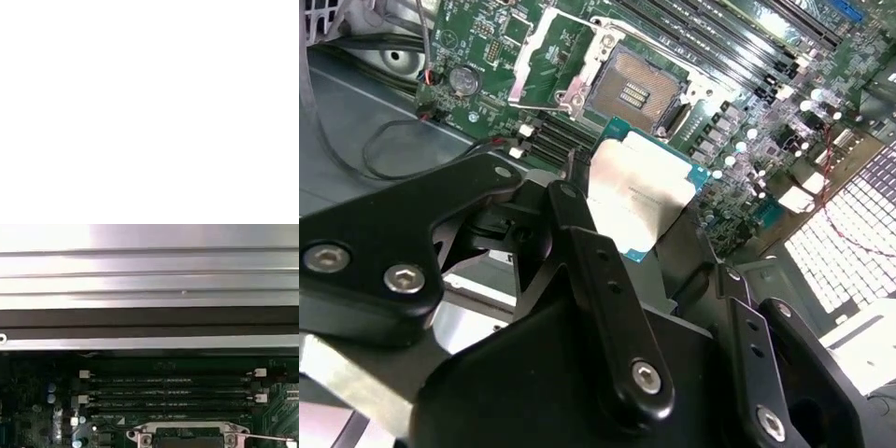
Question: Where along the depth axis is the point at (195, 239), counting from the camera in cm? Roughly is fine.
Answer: approx. 35cm

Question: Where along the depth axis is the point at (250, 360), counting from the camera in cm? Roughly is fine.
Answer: approx. 30cm

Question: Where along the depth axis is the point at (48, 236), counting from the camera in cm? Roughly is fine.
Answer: approx. 36cm

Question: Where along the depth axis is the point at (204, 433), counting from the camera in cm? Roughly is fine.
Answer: approx. 29cm

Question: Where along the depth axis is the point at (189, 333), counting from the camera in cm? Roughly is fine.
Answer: approx. 16cm

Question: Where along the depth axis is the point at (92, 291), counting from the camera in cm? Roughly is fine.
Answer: approx. 35cm

